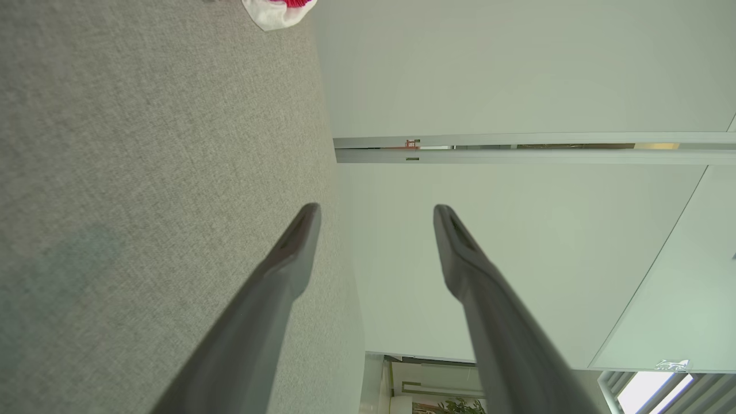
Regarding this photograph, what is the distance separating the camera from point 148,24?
0.127 meters

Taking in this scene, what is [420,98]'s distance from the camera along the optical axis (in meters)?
0.674

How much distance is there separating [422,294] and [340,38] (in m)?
0.874

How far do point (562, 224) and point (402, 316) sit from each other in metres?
0.673

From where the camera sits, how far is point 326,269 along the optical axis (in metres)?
0.376

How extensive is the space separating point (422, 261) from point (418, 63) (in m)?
0.617

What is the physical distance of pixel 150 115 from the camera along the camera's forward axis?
130 mm

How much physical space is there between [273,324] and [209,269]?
0.129 metres

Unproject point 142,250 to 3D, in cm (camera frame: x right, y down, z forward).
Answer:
(-10.6, 2.5, 13.0)

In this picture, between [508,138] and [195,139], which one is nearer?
[195,139]

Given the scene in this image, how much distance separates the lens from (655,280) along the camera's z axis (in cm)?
86.5

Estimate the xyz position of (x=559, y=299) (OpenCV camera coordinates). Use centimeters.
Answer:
(67.1, 35.5, 96.6)

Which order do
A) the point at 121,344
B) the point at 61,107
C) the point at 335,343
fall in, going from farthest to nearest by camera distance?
the point at 335,343 → the point at 121,344 → the point at 61,107

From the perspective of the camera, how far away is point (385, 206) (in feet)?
2.825

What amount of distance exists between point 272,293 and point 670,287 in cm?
132.2

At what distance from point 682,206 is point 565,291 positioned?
16.09 inches

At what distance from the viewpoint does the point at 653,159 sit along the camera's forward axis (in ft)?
2.219

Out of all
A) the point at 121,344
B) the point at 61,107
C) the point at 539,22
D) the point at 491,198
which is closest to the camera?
the point at 61,107

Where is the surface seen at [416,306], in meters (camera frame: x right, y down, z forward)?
(0.191, 0.425, 1.096)

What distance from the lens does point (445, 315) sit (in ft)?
3.599

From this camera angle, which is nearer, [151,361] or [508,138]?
[151,361]

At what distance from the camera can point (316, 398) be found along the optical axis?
34.6 centimetres

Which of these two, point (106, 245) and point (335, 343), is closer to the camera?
point (106, 245)
